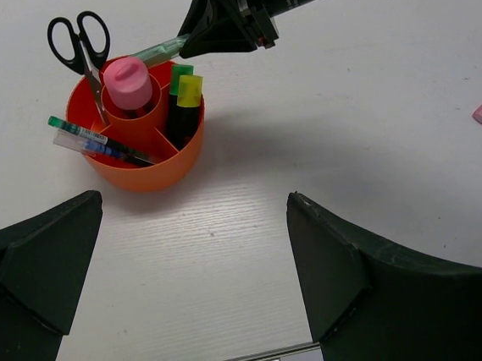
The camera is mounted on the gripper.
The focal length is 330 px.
Input: How far does the TCP still need to travel forward to reach the level of the pink highlighter @ column 127, row 81 (cm)? Tell me briefly.
Output: I'd say 16.4cm.
Input: Check which is nearer my gripper tips — the pen @ column 55, row 122 or the black-handled scissors @ column 78, row 64. Tell me briefly.
Output: The pen is closer.
Input: What distance is the green cap @ column 178, row 69 from the robot's fingertips (cm)? Tell me briefly.
Output: approx 23.6cm
